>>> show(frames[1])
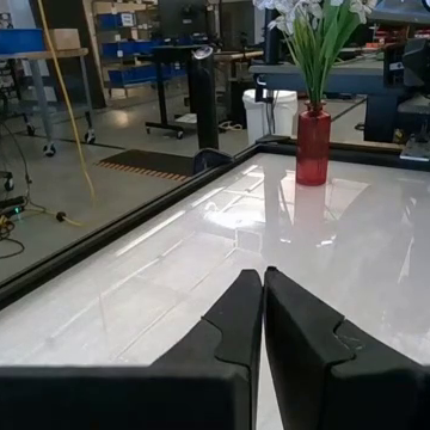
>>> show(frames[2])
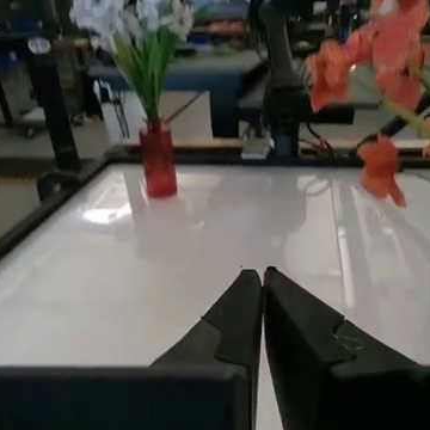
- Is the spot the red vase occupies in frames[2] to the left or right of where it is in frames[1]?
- left
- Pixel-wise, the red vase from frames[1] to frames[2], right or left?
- left
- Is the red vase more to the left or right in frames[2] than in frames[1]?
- left
